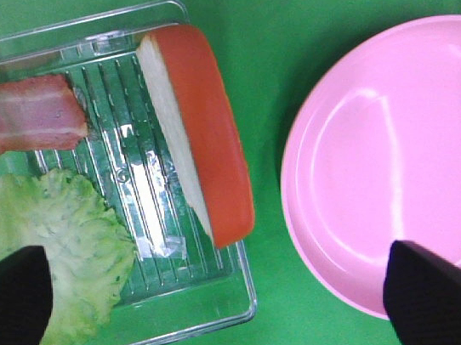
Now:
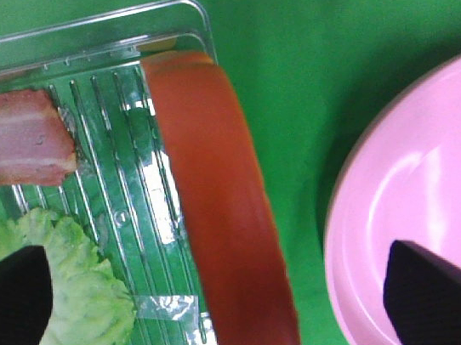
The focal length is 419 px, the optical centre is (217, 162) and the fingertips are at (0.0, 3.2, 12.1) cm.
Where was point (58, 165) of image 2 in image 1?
[72, 132]
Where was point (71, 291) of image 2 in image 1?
[83, 235]
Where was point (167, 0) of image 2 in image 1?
[157, 1]
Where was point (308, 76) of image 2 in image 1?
[264, 60]
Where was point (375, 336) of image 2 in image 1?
[321, 256]
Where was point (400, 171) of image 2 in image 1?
[336, 114]
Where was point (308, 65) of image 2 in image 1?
[263, 52]
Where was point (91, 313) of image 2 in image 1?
[99, 252]
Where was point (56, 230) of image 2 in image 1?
[71, 186]
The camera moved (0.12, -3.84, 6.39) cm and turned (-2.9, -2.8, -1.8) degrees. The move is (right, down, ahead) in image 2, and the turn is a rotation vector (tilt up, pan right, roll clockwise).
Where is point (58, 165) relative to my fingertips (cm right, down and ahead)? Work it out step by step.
Same point in image 1: (72, 132)
Lens distortion: small
Corrected for the turn = (72, 132) rotated by (2.9, 2.8, 1.8) degrees = (95, 107)
Shift in y = 107 - 165 = -58 px
Pixels from centre = 107 - 162 = -55 px
Depth = (focal length * move down - pixels from centre * move ahead) / shift = (419 * (-3.84) - (-55) * 6.39) / (-58) = (-1608.96 - (-351.45)) / (-58) = -1257.51 / (-58) = 21.7 cm
Right of the camera = (x - centre x) * depth / focal length = (58 - 217) * 21.7 / 419 = -8.2 cm
Down from the camera = (y - centre y) * depth / focal length = (165 - 162) * 21.7 / 419 = 0.2 cm
Offset = (right, down, depth) - fingertips = (-8.2, 0.2, 21.7) - (0.0, 3.2, 12.1) = (-8.2, -3.0, 9.6) cm
Between the fingers? no
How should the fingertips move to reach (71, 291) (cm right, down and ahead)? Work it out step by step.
Same point in image 1: (83, 235)
Lens distortion: small
Corrected for the turn = (83, 235) rotated by (2.9, 2.8, 1.8) degrees = (104, 209)
Shift in y = 209 - 291 = -82 px
Pixels from centre = 209 - 162 = 47 px
Depth = (focal length * move down - pixels from centre * move ahead) / shift = (419 * (-3.84) - 47 * 6.39) / (-82) = (-1608.96 - 300.33) / (-82) = -1909.29 / (-82) = 23.3 cm
Right of the camera = (x - centre x) * depth / focal length = (71 - 217) * 23.3 / 419 = -8.1 cm
Down from the camera = (y - centre y) * depth / focal length = (291 - 162) * 23.3 / 419 = 7.2 cm
Offset = (right, down, depth) - fingertips = (-8.1, 7.2, 23.3) - (0.0, 3.2, 12.1) = (-8.1, 4.0, 11.2) cm
Between the fingers? no
